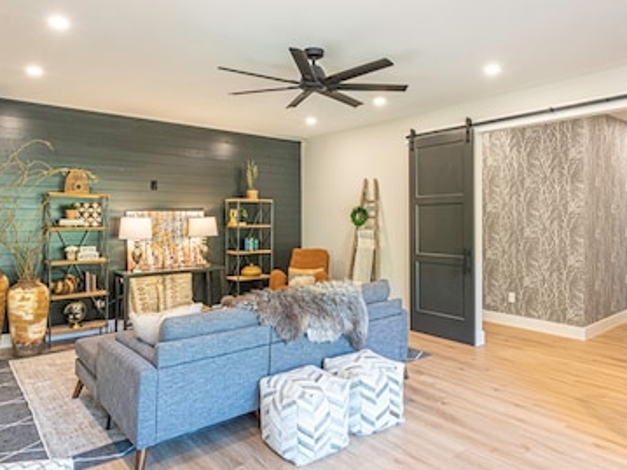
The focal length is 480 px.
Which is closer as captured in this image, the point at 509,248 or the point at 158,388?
the point at 158,388

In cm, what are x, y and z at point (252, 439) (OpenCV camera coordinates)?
(-38, 127, 307)

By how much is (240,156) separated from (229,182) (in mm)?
426

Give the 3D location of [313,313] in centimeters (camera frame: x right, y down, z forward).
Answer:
(1, 52, 326)

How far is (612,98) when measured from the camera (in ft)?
13.0

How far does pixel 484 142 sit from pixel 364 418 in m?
4.43

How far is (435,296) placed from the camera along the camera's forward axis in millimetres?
5475

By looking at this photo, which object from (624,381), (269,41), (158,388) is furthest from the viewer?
(624,381)

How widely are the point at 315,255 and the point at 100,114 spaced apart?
3286mm

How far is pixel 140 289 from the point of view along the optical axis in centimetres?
586

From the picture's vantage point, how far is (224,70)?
3.98m

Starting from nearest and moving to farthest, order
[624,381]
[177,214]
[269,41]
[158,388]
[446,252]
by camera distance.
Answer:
1. [158,388]
2. [269,41]
3. [624,381]
4. [446,252]
5. [177,214]

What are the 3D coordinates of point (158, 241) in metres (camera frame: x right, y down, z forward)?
(-1.97, 0.08, 6.16)

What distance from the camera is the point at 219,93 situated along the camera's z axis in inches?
189

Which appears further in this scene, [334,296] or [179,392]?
[334,296]

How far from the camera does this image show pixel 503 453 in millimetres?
2825

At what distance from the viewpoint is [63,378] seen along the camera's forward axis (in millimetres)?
4201

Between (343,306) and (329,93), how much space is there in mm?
1606

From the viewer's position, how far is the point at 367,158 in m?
6.42

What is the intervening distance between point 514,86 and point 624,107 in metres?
0.98

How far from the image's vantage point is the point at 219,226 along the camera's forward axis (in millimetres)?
6776

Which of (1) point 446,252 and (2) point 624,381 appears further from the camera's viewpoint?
(1) point 446,252

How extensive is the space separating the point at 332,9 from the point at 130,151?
3.92 meters
